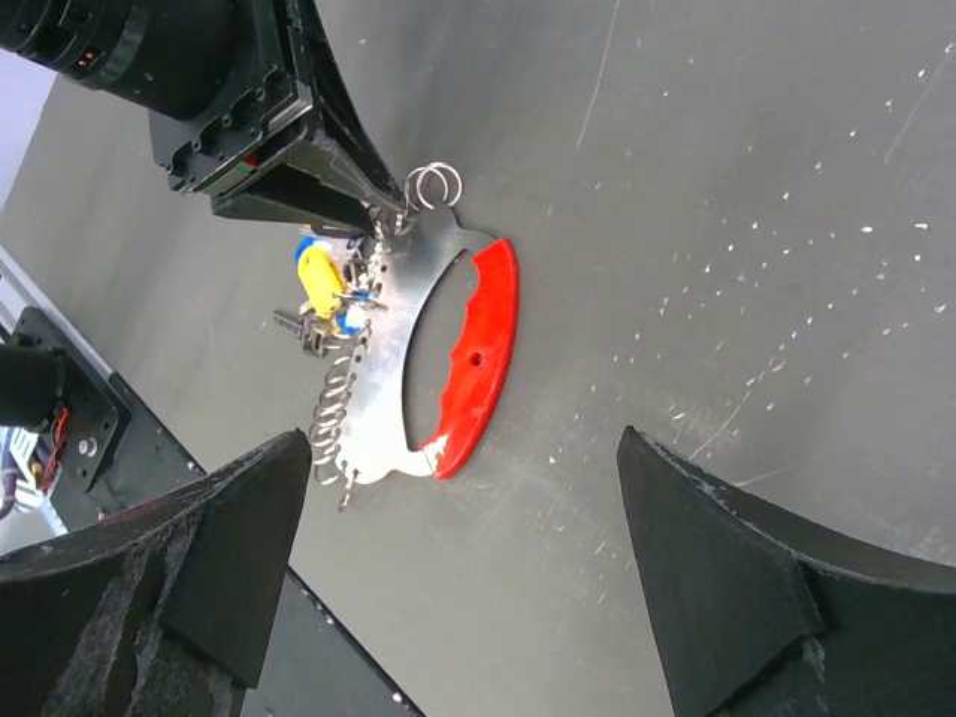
Q: If the gripper visits the keys at (x=317, y=292) and then comes home, is the homeward part of the trip rightward as seen from the wrist camera?
A: Yes
Q: If I rotate the picture 90 degrees clockwise, is the gripper above or below the keys at (x=317, y=292)?
A: Below
